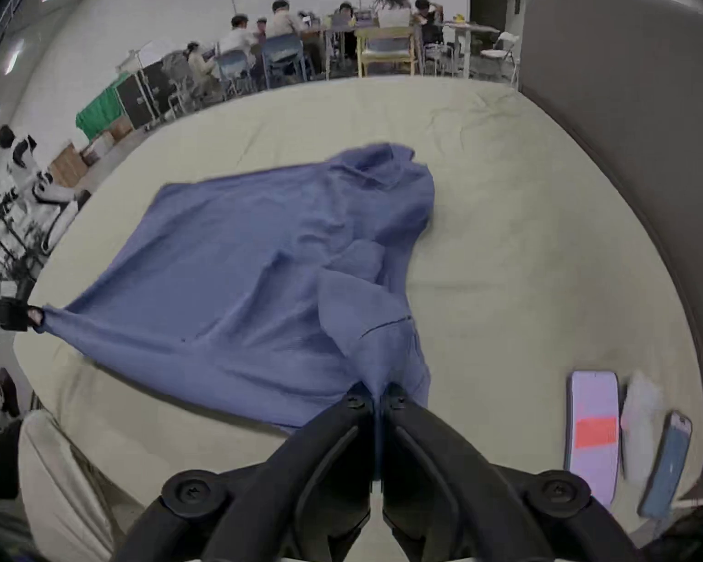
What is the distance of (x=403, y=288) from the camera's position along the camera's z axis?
32.0cm

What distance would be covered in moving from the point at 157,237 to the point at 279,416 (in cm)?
44.0

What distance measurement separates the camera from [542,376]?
23.1cm

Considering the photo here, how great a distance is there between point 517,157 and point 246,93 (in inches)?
147.68

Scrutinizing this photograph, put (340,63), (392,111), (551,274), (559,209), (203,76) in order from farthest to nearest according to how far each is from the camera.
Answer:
(340,63) → (203,76) → (392,111) → (559,209) → (551,274)

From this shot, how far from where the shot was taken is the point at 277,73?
2.586 m

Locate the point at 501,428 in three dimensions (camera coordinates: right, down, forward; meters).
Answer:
(0.152, 0.156, 0.212)

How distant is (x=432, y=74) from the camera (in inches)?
108.57

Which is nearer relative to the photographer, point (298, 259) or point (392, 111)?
point (298, 259)

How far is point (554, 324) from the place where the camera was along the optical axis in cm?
25.8

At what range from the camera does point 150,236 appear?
0.417 meters

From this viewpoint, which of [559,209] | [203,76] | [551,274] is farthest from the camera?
[203,76]

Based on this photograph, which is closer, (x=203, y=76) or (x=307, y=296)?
(x=307, y=296)

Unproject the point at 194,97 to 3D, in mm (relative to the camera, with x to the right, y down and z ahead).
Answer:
(-2428, -2701, 2824)

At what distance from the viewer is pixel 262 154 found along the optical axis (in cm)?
58.7

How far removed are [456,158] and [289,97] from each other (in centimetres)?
81.6

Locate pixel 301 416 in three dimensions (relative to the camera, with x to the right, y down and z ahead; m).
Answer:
(-0.044, 0.114, 0.199)

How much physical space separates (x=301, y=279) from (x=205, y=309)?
128mm

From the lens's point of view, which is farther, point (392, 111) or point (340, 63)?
point (340, 63)

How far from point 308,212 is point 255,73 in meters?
3.688

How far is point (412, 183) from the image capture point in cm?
40.6

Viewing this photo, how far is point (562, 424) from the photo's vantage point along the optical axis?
0.195m

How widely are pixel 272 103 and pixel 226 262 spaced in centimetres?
90.3
